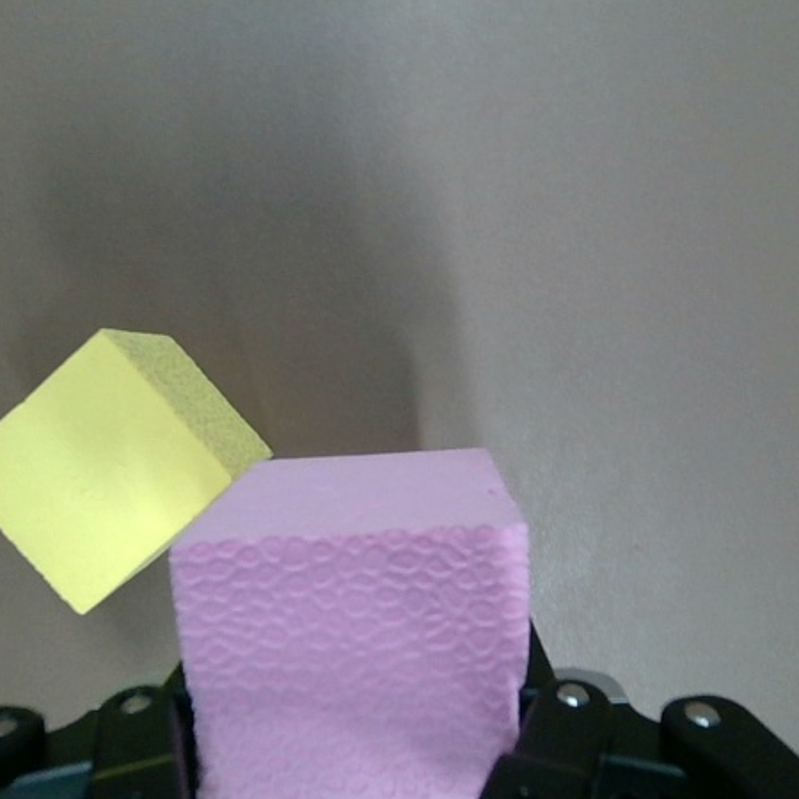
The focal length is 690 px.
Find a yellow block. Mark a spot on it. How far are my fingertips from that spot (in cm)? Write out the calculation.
Where the fingertips would meet: at (372, 625), depth ≈ 16.4 cm
Yellow block: at (94, 478), depth ≈ 19.6 cm
Ahead = object depth - fingertip depth = 19.6 - 16.4 = 3.2 cm
Right of the fingertips ≈ -8.2 cm
Down from the fingertips ≈ -3.0 cm
Distance = √(ahead² + right² + down²) = √(3.2² + (-8.2)² + (-3.0)²) = 9.3 cm
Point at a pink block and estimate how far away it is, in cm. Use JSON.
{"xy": [352, 632], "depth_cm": 11.9}
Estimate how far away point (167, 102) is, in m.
0.253
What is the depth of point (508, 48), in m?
0.254
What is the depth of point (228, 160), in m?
0.254
